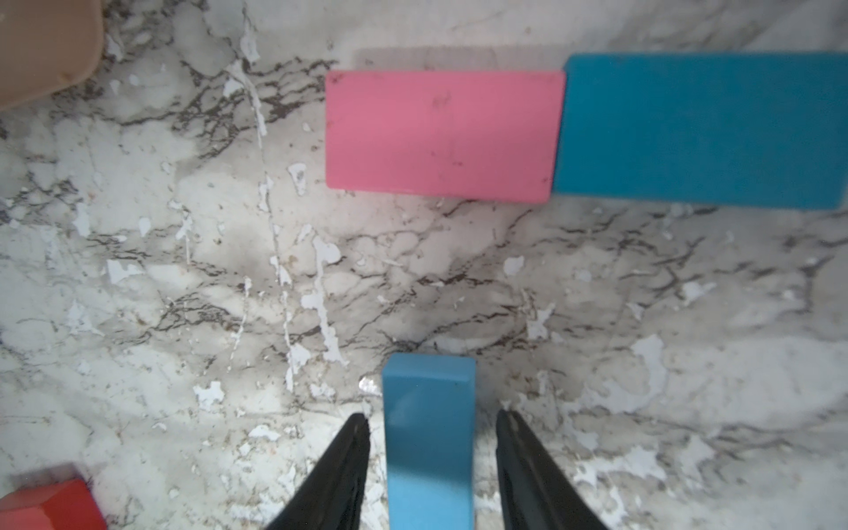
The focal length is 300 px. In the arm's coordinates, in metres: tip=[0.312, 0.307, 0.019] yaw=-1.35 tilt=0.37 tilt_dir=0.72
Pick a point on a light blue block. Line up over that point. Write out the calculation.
Light blue block: at (429, 440)
Spot straight below the gripper: (427, 432)
Gap right in the image ≈ 0.001 m
Gap up in the image ≈ 0.001 m
Image right, in the arm's axes = (cos(yaw), sin(yaw)) = (cos(-1.35), sin(-1.35)) = (0.219, -0.976)
Image up, in the arm's axes = (-sin(yaw), cos(yaw)) = (0.976, 0.219)
Move = gap right × image right + gap up × image up = 0.001 × (0.219, -0.976) + 0.001 × (0.976, 0.219) = (0.001, -0.001) m
Target = tip + move = (0.312, 0.307) + (0.001, -0.001) = (0.313, 0.306) m
Length of the move = √(0.001² + (-0.001)²) = 0.001 m
Lined up already (within 0.02 m)? 0.001 < 0.02, so yes
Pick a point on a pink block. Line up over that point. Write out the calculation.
Pink block: at (442, 135)
Spot straight below the gripper: (427, 432)
Gap right in the image ≈ 0.004 m
Gap up in the image ≈ 0.083 m
Image right, in the arm's axes = (cos(yaw), sin(yaw)) = (cos(-1.35), sin(-1.35)) = (0.219, -0.976)
Image up, in the arm's axes = (-sin(yaw), cos(yaw)) = (0.976, 0.219)
Move = gap right × image right + gap up × image up = 0.004 × (0.219, -0.976) + 0.083 × (0.976, 0.219) = (0.082, 0.014) m
Target = tip + move = (0.312, 0.307) + (0.082, 0.014) = (0.394, 0.321) m
Length of the move = √(0.082² + 0.014²) = 0.083 m
Lined up already (within 0.02 m)? 0.083 ≥ 0.02, so no
